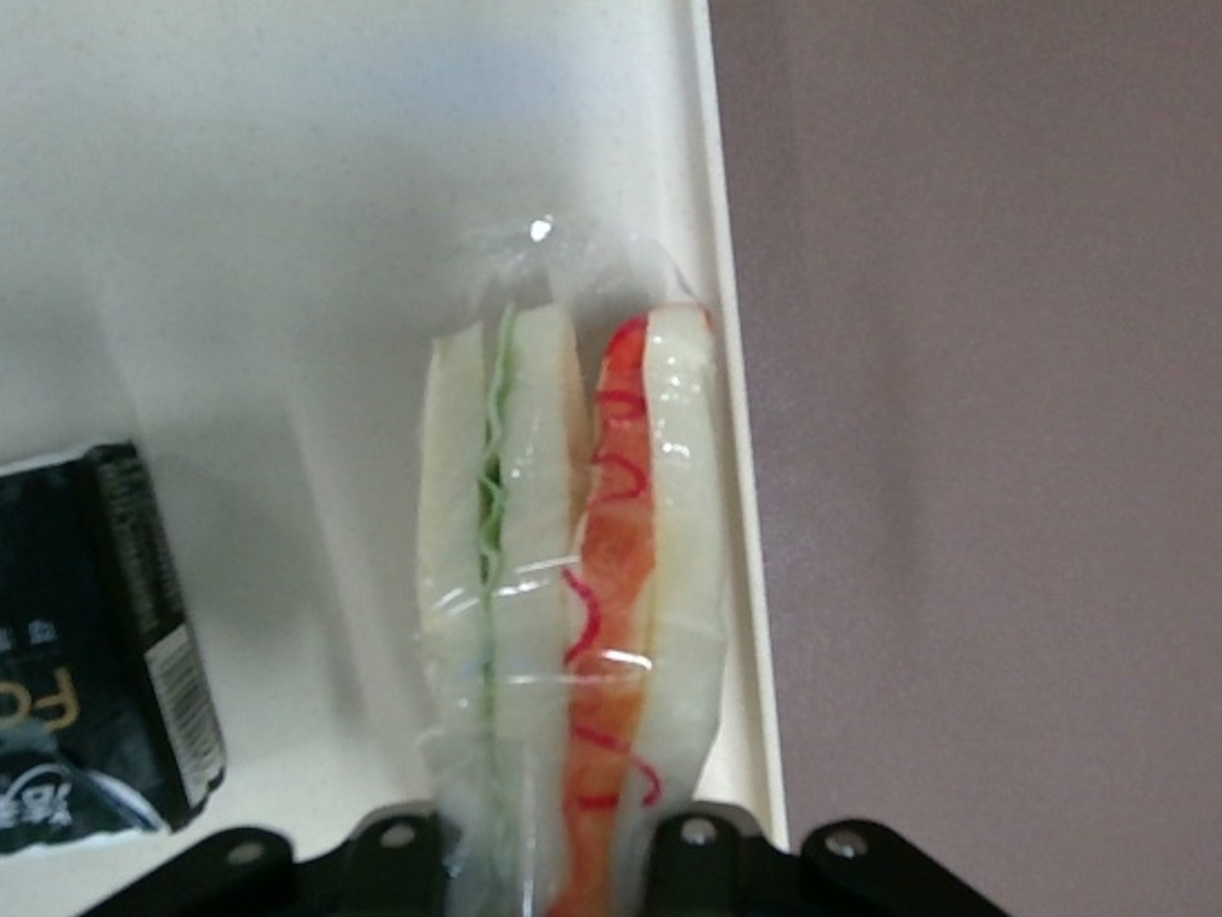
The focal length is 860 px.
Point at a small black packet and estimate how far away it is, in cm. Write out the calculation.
Pixel: (41, 686)
Edges: (12, 469), (72, 841)
Size in the image = √((72 - 12)² + (841 - 469)²) = 377 px
Real size ≈ 6.9 cm
Distance from the camera = focal length · real size / size in the image = 860 · 6.9 / 377 = 15.7 cm
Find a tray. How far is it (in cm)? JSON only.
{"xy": [241, 192], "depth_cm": 17.1}
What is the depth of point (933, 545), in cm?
19.7
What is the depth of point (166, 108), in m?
0.167
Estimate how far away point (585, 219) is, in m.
0.178
